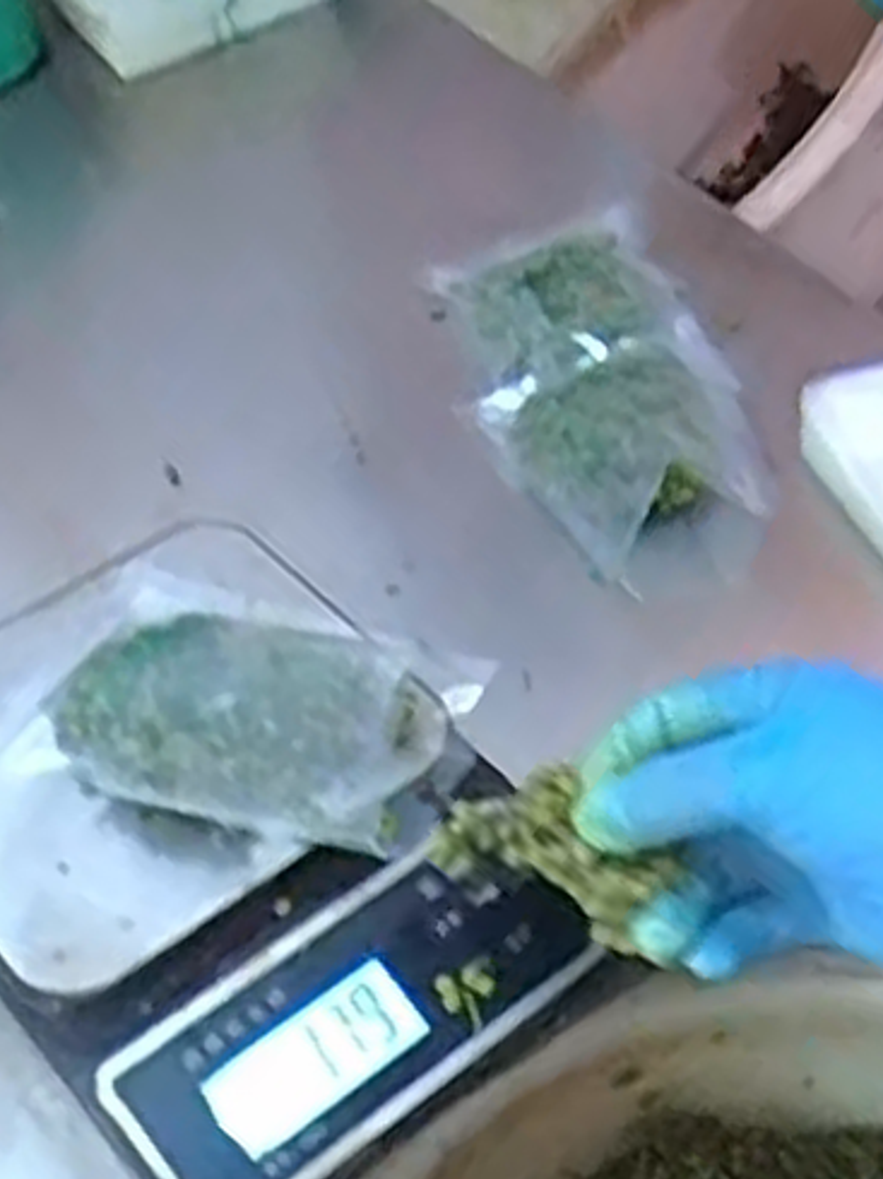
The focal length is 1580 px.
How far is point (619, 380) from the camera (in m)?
0.61
